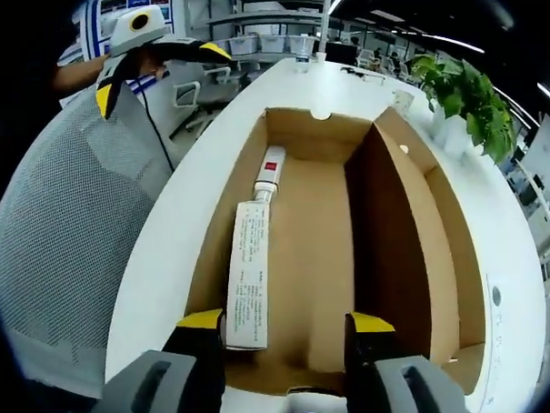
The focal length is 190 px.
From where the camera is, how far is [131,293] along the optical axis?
16.8cm

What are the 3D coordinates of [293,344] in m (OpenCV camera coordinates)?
(0.016, 0.126, 0.143)

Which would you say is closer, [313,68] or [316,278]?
[316,278]

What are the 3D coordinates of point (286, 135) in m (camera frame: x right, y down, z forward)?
(0.016, -0.103, 0.268)

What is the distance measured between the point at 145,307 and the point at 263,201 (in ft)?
0.615

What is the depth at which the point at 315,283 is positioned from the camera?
0.181 m

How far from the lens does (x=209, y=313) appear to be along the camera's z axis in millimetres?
95

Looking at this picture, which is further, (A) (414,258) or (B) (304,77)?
(B) (304,77)

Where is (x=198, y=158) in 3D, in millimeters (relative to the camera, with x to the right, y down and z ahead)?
(-134, -85, 313)

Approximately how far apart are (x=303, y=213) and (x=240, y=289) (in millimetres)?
138

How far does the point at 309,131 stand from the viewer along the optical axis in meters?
0.257

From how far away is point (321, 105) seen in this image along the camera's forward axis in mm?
463

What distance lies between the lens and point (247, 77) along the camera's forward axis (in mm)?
2037

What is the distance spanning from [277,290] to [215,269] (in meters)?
0.076

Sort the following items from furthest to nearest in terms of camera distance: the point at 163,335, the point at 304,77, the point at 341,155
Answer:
the point at 304,77, the point at 341,155, the point at 163,335

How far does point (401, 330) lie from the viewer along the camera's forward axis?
98 millimetres

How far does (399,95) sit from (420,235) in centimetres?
61.8

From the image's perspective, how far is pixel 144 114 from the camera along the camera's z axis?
0.792 feet

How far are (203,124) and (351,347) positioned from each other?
2026 mm

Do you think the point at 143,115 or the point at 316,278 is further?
the point at 143,115

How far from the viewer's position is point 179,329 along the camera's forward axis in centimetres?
7.4

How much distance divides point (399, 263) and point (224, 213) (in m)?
0.150

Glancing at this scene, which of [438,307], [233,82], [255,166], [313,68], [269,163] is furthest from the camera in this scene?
[233,82]
